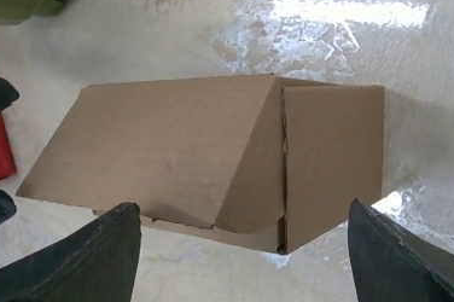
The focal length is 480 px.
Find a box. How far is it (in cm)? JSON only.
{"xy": [256, 162], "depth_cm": 15.3}
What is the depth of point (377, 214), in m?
0.13
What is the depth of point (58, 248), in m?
0.10
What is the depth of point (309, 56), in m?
0.27
